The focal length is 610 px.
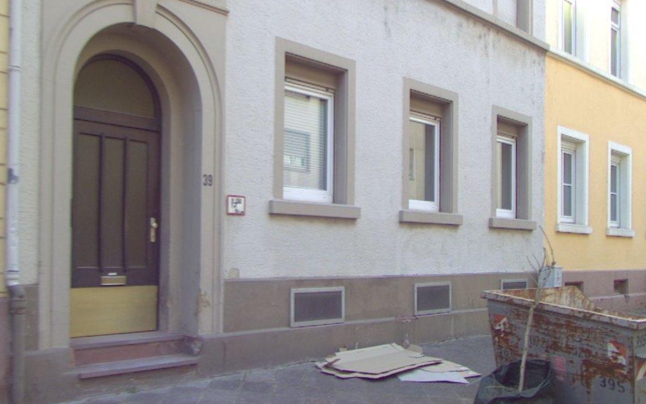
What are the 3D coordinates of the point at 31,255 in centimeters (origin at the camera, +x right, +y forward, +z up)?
(-242, 490, -43)

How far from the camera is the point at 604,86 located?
13.3 meters

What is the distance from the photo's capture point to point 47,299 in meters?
4.96

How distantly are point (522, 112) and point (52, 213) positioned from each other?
8.25 metres

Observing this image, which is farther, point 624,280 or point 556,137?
point 624,280

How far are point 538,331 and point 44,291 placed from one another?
423 centimetres

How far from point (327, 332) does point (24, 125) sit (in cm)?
397

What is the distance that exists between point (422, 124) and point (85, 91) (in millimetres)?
5668

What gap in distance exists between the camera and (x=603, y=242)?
13047 millimetres

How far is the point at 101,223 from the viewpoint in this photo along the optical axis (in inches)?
233

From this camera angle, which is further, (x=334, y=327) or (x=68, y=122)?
(x=334, y=327)

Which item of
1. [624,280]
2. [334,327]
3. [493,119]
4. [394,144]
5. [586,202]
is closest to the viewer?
[334,327]

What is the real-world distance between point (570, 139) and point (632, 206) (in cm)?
300

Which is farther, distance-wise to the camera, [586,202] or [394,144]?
[586,202]

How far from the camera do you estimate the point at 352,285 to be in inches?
300

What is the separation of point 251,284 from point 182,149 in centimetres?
156

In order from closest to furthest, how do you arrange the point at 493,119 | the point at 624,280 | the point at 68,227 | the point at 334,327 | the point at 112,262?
1. the point at 68,227
2. the point at 112,262
3. the point at 334,327
4. the point at 493,119
5. the point at 624,280

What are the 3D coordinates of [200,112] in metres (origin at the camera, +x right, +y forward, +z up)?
(-1.26, 6.24, 0.88)

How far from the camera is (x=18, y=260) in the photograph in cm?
473

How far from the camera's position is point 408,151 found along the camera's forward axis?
9.70m

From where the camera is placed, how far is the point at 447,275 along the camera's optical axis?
29.6 feet

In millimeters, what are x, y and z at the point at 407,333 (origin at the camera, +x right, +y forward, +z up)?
(1123, 8259, -1694)

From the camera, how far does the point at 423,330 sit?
8.54m
